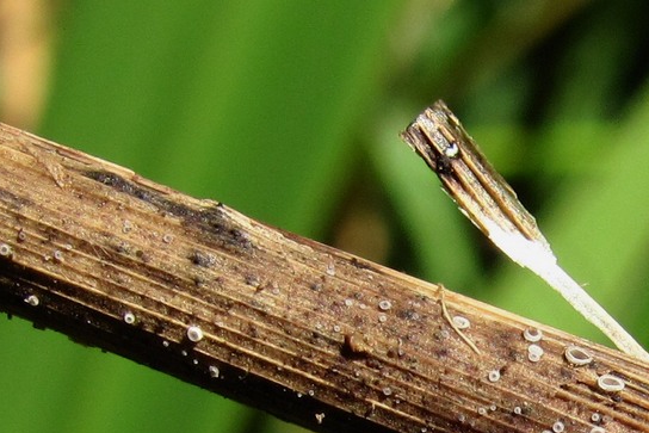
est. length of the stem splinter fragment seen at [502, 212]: 0.017 m.
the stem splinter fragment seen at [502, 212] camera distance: 0.098 m.
